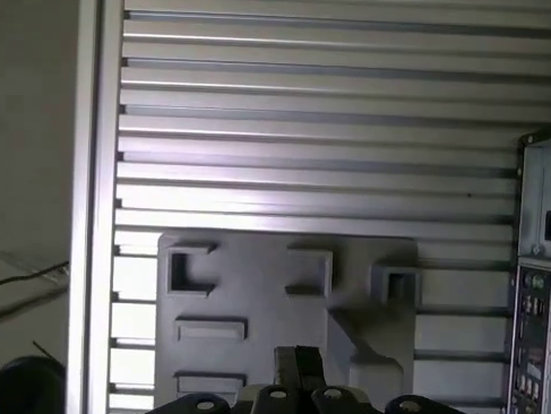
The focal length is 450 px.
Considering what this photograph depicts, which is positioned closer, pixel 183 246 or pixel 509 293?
pixel 183 246

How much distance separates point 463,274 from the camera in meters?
0.382

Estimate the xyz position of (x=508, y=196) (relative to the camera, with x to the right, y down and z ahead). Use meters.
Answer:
(0.197, -0.009, 0.384)

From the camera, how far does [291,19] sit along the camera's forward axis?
38.1 cm

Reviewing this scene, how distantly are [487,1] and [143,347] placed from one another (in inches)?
16.22

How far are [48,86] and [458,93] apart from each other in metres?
1.110

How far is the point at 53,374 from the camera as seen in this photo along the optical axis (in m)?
1.129

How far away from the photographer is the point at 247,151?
14.89 inches

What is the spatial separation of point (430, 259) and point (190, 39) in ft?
0.903

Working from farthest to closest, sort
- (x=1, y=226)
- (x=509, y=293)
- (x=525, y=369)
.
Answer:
(x=1, y=226) > (x=509, y=293) > (x=525, y=369)

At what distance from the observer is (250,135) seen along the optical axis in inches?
15.00

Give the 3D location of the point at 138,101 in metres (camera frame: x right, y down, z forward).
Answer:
(-0.116, -0.089, 0.377)

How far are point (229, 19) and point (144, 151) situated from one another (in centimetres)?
13.1

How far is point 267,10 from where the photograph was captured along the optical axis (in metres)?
0.381

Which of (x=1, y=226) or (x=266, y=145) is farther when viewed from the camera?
(x=1, y=226)

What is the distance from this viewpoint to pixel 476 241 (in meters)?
0.383

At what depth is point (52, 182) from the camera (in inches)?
45.87

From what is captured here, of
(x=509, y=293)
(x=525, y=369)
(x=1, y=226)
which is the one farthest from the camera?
(x=1, y=226)

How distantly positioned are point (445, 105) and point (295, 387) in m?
0.326

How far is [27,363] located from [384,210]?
1.138 metres

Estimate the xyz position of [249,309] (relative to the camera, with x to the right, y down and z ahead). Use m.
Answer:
(-0.022, 0.085, 0.367)

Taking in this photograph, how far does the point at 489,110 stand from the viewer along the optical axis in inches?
15.16
